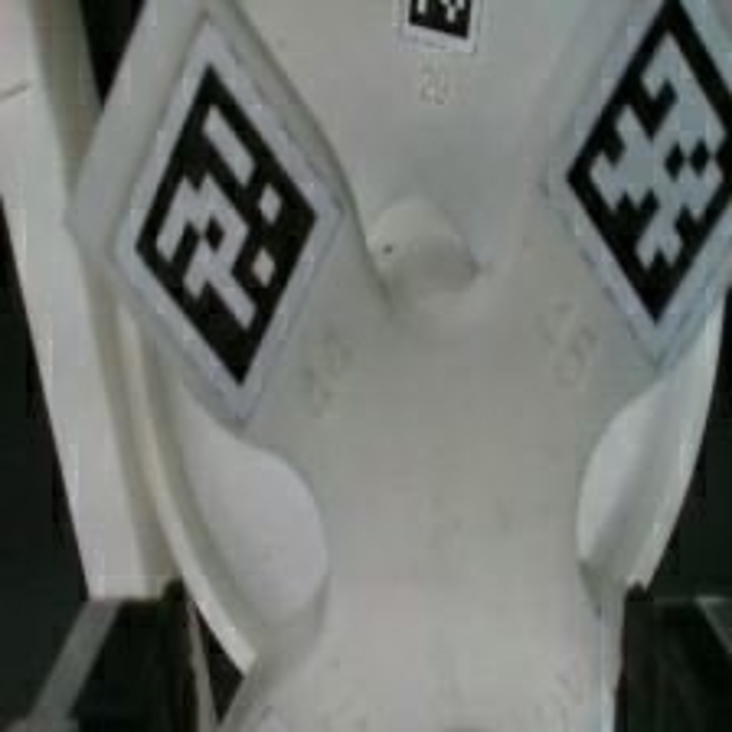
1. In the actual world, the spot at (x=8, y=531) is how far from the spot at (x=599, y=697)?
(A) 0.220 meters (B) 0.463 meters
A
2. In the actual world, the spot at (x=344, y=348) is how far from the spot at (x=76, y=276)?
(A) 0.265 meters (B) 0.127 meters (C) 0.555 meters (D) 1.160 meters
B
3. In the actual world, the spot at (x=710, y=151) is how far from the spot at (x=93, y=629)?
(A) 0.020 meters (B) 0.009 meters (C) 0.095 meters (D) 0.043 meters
C
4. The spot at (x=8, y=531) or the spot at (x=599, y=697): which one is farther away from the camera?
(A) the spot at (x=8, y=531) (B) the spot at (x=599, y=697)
A
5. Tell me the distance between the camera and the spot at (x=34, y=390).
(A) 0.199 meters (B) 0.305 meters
A
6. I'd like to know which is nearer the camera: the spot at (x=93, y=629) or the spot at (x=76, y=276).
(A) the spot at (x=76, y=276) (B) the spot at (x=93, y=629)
B
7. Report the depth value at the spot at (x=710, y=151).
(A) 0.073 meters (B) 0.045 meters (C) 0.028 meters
A
